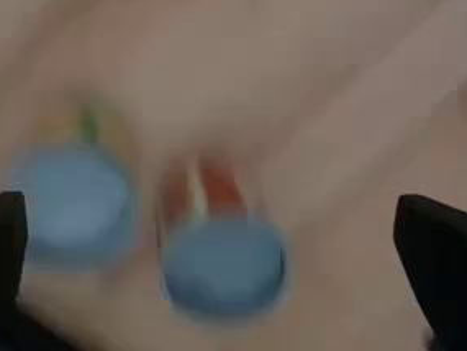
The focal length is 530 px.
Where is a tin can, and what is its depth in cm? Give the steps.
Position in the image: (222, 245)
Opposite edges: (214, 157), (229, 318)
Apparent span = sqrt((229 - 214)**2 + (318 - 157)**2) = 162 px
Physical span ~ 8.7 cm
Depth = focal length * physical span / apparent span = 530 * 8.7 / 162 = 28.5 cm
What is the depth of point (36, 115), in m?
0.287
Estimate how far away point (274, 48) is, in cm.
28.3
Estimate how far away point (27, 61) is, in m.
0.276
